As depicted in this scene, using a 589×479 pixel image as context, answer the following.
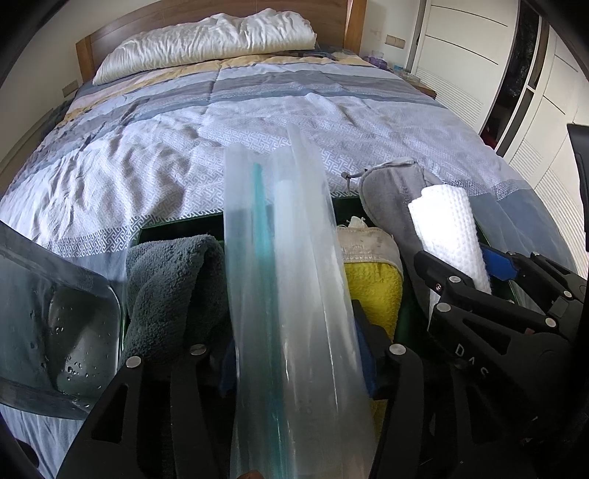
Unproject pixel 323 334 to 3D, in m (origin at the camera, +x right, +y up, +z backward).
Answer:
(0.010, -0.033, -0.091)

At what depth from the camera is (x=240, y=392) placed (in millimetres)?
76

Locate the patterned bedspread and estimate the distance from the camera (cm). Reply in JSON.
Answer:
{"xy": [257, 111], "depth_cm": 31.9}

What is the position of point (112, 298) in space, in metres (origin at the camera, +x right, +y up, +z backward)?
(-0.154, -0.037, -0.144)

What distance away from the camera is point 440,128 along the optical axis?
35.3 cm

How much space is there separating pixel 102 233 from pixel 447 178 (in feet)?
1.340

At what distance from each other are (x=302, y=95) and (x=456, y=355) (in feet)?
1.528

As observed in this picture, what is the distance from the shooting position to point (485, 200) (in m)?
0.231

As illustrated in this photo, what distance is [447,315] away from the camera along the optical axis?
0.082 m

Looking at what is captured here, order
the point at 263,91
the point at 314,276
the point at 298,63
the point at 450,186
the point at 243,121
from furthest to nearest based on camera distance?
1. the point at 298,63
2. the point at 263,91
3. the point at 243,121
4. the point at 450,186
5. the point at 314,276

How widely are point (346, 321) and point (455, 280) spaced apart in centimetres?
6.3

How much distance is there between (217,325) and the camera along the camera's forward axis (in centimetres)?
9.6

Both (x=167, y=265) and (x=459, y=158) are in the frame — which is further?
(x=459, y=158)

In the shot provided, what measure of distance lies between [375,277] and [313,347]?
56 millimetres

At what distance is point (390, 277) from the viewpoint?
0.123m

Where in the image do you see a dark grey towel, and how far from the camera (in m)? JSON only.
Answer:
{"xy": [165, 287], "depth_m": 0.091}

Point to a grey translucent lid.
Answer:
[55,313]

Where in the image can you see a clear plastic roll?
(294,276)

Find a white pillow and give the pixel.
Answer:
(206, 41)

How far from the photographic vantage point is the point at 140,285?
0.104 meters

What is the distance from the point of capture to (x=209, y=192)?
0.208 m

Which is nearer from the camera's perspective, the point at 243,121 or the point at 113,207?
the point at 113,207
